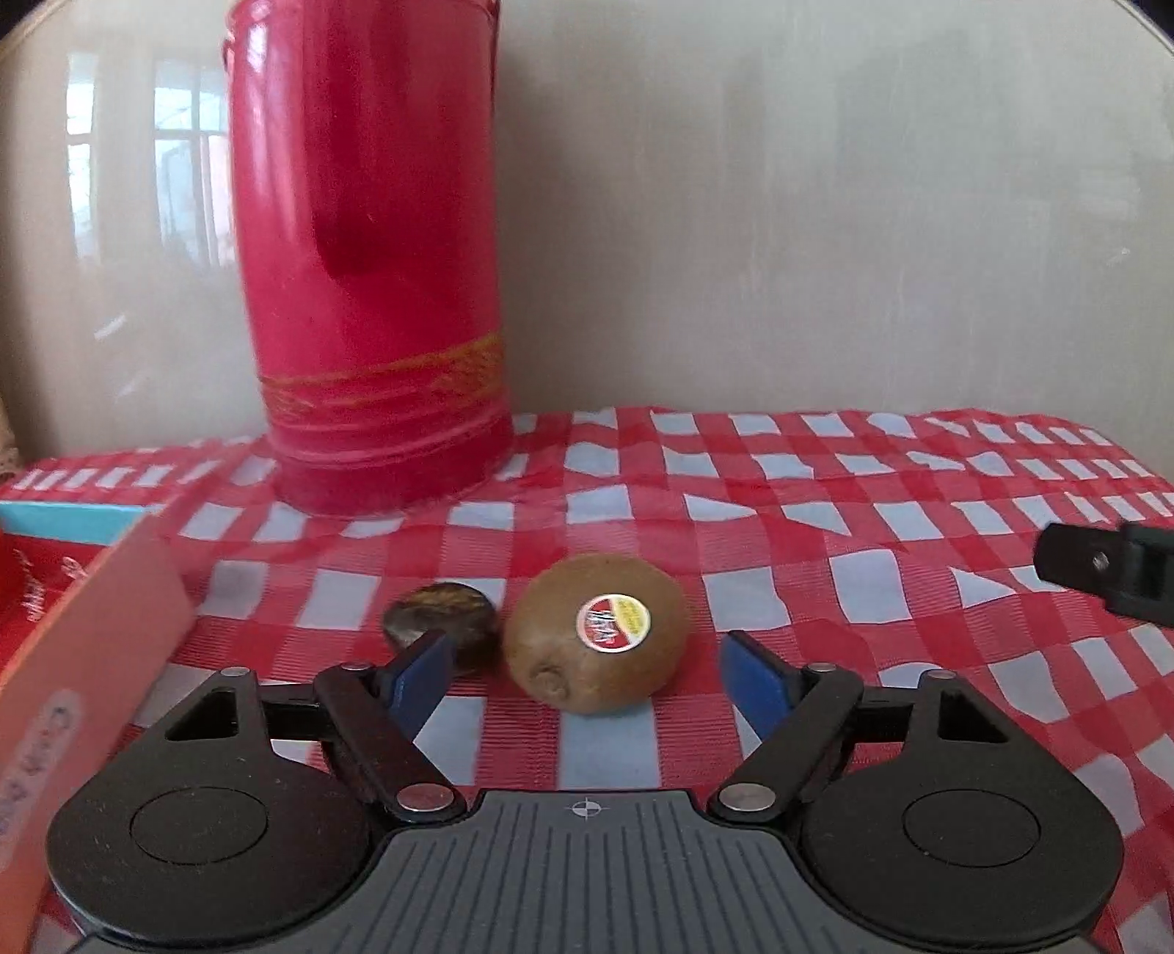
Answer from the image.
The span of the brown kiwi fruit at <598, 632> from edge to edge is 51 millimeters.
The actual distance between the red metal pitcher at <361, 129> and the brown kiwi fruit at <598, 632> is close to 212 millimeters.
